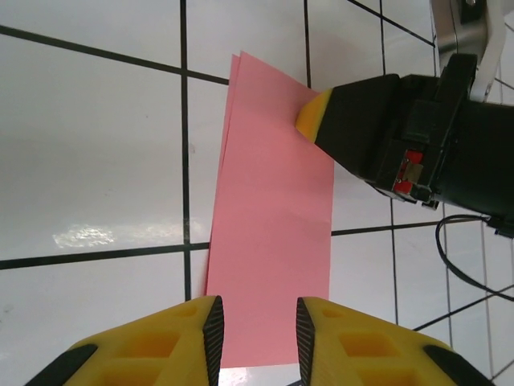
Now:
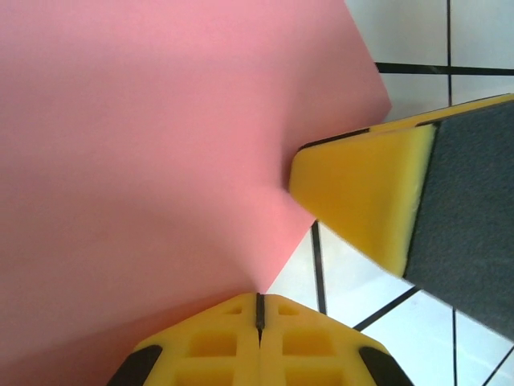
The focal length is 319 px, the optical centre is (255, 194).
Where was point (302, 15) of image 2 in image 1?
[317, 214]
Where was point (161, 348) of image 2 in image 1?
on the gripper
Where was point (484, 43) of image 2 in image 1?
[415, 210]
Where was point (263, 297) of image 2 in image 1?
on the gripper
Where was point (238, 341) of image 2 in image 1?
on the gripper
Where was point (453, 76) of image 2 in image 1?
[395, 230]
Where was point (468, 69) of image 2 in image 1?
[405, 225]
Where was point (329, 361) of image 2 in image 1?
on the gripper
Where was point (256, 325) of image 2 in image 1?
on the gripper
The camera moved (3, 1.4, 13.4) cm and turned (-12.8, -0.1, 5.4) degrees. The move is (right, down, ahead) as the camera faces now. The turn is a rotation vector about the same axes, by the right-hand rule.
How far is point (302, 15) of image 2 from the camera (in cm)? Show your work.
Same point in image 1: (317, 214)
Lens distortion: small
Without the rotation = (317, 214) rotated by (12.8, 0.1, -5.4) degrees = (317, 136)
Shift in y = 136 - 15 = 121 px
Pixels from centre = 136 - 194 = -58 px
Depth = (focal length * move down - pixels from centre * move ahead) / shift = (319 * 1.4 - (-58) * 13.4) / 121 = (446.6 - (-777.2)) / 121 = 1223.8 / 121 = 10.1 cm
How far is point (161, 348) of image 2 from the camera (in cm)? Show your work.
Same point in image 1: it moves with the camera, so can't triangulate
Estimated depth ≈ 6.4 cm
